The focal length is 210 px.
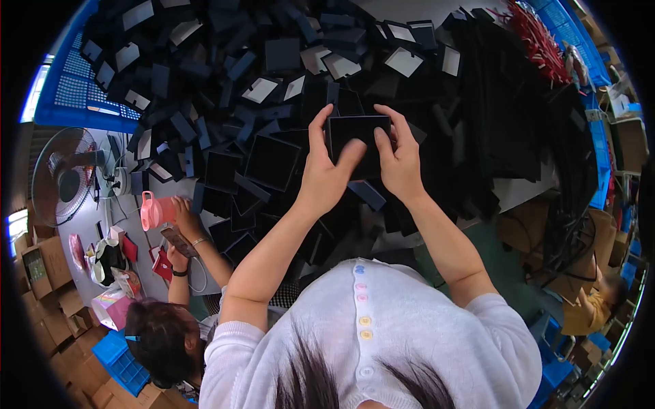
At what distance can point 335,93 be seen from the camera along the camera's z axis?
14.84 inches

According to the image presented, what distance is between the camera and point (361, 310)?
0.760 feet

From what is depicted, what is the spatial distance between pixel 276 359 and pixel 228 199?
19.58 inches

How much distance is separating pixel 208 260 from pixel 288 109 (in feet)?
1.597

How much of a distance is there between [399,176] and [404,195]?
0.103 feet

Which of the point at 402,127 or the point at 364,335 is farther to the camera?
the point at 402,127

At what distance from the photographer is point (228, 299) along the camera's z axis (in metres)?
0.287

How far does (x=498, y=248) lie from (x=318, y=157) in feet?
6.013

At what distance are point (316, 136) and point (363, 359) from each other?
10.18 inches

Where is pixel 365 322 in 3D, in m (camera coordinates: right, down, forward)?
(0.033, 0.129, 0.214)

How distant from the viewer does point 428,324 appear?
0.183 metres

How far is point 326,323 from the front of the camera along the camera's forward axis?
203 millimetres

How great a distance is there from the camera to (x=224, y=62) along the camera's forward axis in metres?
0.384

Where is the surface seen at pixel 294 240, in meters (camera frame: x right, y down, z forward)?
(-0.058, 0.044, 0.285)

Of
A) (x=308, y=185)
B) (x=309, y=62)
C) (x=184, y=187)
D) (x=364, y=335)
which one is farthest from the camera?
(x=184, y=187)

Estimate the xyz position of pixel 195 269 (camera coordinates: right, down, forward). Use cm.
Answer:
(-50.7, 22.1, 61.7)

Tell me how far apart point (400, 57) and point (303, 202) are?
507 mm

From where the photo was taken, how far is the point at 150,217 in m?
0.409

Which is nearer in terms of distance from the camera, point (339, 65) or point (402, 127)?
point (402, 127)

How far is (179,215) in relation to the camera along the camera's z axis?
1.674 feet

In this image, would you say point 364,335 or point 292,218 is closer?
point 364,335

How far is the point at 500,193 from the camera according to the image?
0.560m

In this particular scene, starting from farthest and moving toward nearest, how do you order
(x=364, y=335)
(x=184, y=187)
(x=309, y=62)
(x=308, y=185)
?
1. (x=184, y=187)
2. (x=309, y=62)
3. (x=308, y=185)
4. (x=364, y=335)
